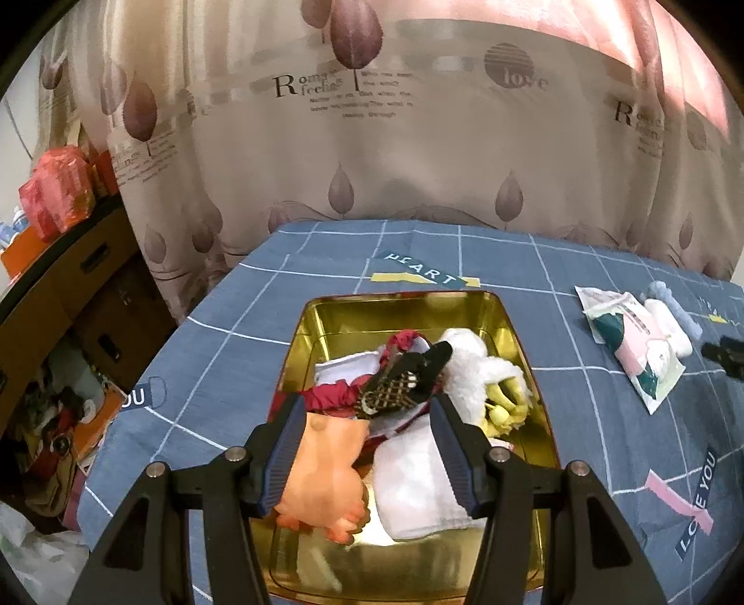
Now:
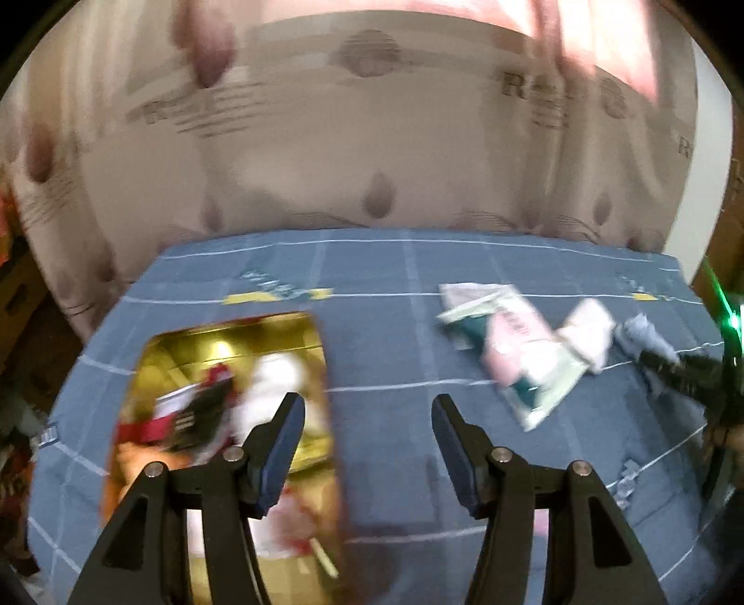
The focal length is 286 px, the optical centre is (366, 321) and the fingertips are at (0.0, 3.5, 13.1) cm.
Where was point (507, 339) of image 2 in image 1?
[635, 336]
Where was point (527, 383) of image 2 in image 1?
[648, 375]
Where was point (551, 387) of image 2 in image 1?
[663, 380]
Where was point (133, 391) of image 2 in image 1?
[289, 353]
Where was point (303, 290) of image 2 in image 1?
[450, 277]
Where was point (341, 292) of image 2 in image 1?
[488, 282]
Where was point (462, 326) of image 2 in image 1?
[598, 323]
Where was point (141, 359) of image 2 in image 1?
[299, 321]
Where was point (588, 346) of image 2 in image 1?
[685, 351]
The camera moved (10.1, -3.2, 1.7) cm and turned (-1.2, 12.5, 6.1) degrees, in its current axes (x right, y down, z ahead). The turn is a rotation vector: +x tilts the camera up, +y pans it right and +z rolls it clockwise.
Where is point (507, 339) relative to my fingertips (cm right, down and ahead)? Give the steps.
Same point in image 1: (635, 336)
Lens distortion: too large to triangulate
Estimated depth ≈ 23.0 cm
Right of the camera ≈ 12.4 cm
Down from the camera ≈ 1.6 cm
Offset = (right, down, depth) - fingertips = (12.4, 1.6, 23.0) - (0.0, 3.5, 13.1) = (12.4, -1.9, 9.9) cm
Between the fingers? no
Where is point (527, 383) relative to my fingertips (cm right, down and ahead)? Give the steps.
Same point in image 1: (648, 375)
Lens distortion: large, but it mostly cancels out here
Corrected for the turn = (648, 375) rotated by (1.2, -12.5, -6.1) degrees = (548, 338)
Parallax in y = 338 - 383 = -45 px
Pixels from centre = 338 - 321 = 17 px
Depth = (focal length × move down - pixels from centre × move ahead) / parallax = (286 × (-3.2) - 17 × 1.7) / (-45) = (-915.2 - 28.9) / (-45) = -944.1 / (-45) = 21.0 cm
Right of the camera ≈ 13.5 cm
Down from the camera ≈ 5.2 cm
Offset = (right, down, depth) - fingertips = (13.5, 5.2, 21.0) - (0.0, 3.5, 13.1) = (13.5, 1.7, 7.9) cm
Between the fingers? no
